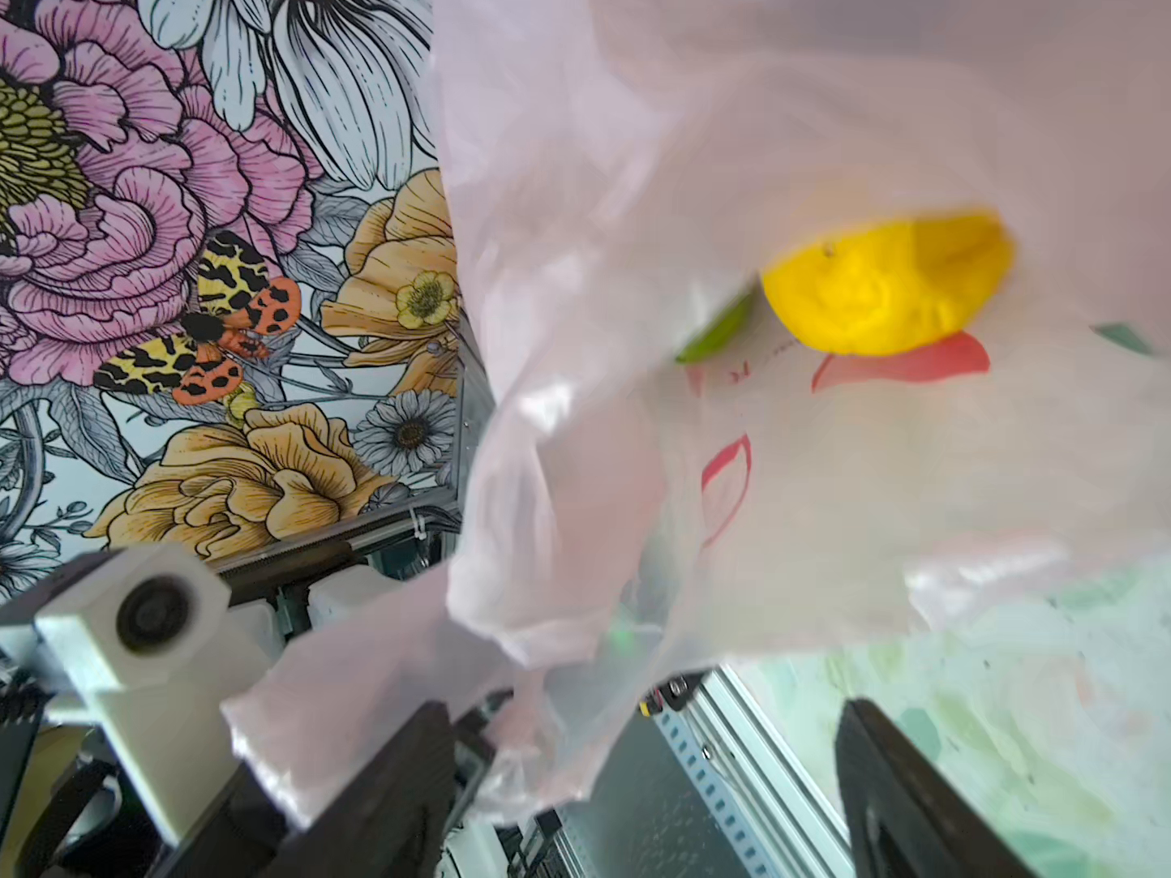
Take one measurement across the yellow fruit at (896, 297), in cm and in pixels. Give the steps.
True span ≈ 3.7 cm
Edge pixels: (876, 227), (912, 348)
Span in pixels = √((912 − 876)² + (348 − 227)²) = 126 px
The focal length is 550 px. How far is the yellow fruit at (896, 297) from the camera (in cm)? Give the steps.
Distance from the camera = focal length × true span ÷ span in pixels = 550 × 3.7 ÷ 126 = 16.2 cm
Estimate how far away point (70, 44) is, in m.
0.306
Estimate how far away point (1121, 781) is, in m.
0.193
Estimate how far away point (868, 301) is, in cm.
15.7
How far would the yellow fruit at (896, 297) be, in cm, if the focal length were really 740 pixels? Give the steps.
Distance from the camera = focal length × true span ÷ span in pixels = 740 × 3.7 ÷ 126 = 21.7 cm
